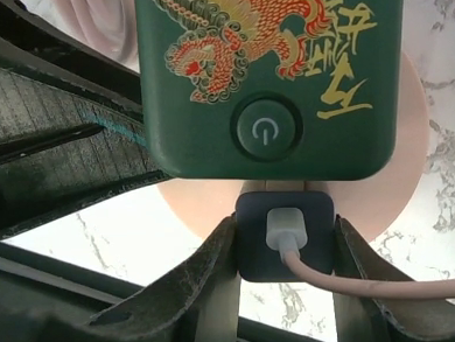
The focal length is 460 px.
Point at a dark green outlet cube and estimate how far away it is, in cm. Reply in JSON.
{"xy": [270, 9], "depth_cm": 9.7}
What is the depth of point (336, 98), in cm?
10.4
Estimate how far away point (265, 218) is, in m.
0.130
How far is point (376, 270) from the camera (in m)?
0.099
